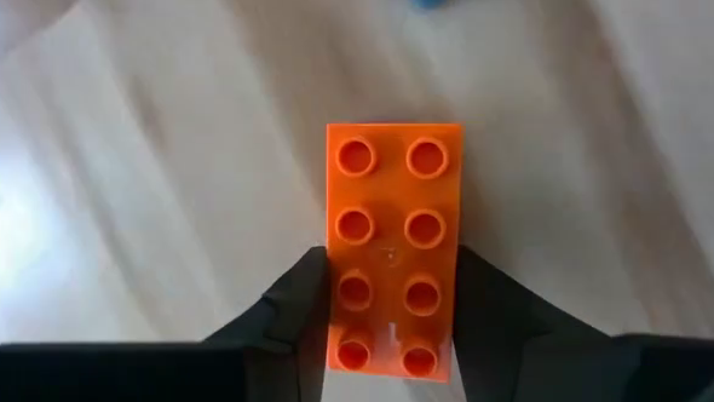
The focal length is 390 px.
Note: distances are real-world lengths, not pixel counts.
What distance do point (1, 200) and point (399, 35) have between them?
144 mm

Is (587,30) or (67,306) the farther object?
(67,306)

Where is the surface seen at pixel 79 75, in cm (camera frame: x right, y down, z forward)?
(-8.7, -3.9, 12.1)

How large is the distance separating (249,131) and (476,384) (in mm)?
86

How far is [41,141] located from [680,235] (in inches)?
7.36

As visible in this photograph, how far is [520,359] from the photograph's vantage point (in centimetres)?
6.3

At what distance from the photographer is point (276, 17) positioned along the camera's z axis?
0.107m

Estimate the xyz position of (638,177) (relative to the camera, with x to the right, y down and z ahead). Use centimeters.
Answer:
(6.8, -0.6, 9.5)

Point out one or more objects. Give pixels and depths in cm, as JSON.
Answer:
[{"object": "orange brick", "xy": [392, 245], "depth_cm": 8.8}]

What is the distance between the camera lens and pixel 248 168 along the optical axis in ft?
0.372

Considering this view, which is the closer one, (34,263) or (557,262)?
(557,262)

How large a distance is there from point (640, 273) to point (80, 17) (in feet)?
0.570

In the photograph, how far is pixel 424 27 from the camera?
0.100 m

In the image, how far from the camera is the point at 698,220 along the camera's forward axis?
9.4 centimetres

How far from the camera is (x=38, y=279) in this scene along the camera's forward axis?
133 mm

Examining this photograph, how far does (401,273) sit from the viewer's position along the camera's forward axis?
88 mm

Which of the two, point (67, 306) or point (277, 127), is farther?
point (67, 306)

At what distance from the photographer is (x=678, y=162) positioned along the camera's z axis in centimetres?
9.3
